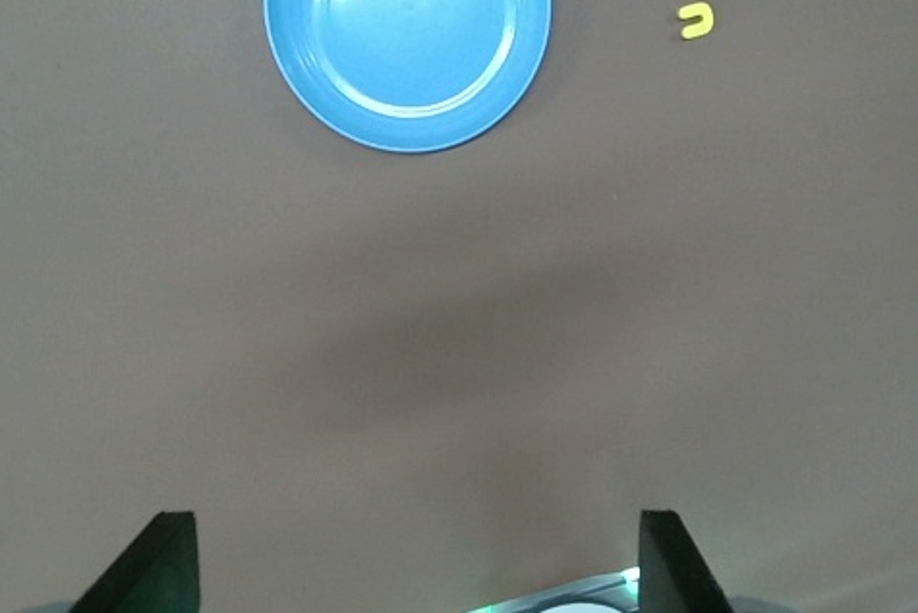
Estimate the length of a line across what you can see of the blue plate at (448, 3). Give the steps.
Actual size ≈ 19.6 cm
Edge pixels: (265, 3), (549, 3)
Size in the image = 549 - 265 = 284 px
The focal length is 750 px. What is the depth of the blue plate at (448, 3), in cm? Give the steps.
Depth = focal length × actual size / size in the image = 750 × 19.6 / 284 = 51.8 cm
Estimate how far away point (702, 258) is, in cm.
60.3
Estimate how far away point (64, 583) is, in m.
0.647
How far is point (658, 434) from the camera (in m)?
0.644
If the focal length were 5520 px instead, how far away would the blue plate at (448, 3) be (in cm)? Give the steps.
Depth = focal length × actual size / size in the image = 5520 × 19.6 / 284 = 381.0 cm
